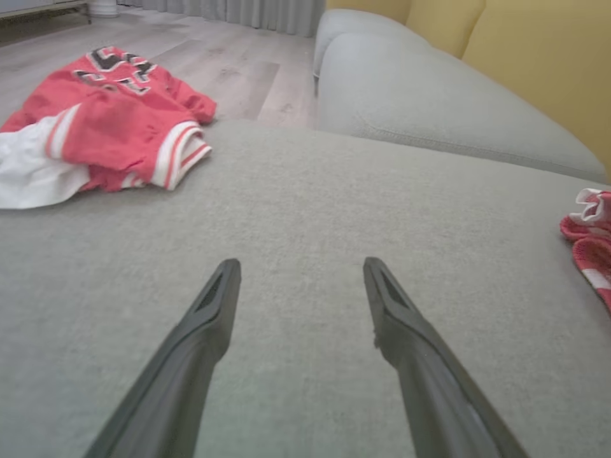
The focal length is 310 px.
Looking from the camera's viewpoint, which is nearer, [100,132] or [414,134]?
[100,132]

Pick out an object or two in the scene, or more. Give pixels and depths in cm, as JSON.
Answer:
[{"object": "grey backrest", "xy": [434, 96], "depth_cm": 66.9}]

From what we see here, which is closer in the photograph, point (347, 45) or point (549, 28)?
point (549, 28)

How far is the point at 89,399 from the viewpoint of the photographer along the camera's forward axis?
0.129m

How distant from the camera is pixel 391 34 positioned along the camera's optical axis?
59.12 inches

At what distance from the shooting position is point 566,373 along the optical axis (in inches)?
6.71

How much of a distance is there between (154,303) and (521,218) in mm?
308

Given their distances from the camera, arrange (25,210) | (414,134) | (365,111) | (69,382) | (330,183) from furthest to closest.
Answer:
(365,111), (414,134), (330,183), (25,210), (69,382)

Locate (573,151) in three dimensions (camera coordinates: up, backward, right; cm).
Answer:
(15.5, -61.7, 53.6)

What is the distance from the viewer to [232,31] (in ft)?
9.469

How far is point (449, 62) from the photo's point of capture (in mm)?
1044

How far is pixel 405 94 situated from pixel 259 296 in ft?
2.056

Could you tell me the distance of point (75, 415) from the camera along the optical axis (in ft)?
0.408

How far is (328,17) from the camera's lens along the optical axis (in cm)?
198.0

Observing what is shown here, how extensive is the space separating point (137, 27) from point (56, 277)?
121.44 inches

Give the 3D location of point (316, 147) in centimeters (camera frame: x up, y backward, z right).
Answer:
(8.9, -34.5, 1.2)

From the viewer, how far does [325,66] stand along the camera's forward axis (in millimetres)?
1264

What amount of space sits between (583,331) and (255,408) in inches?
8.32
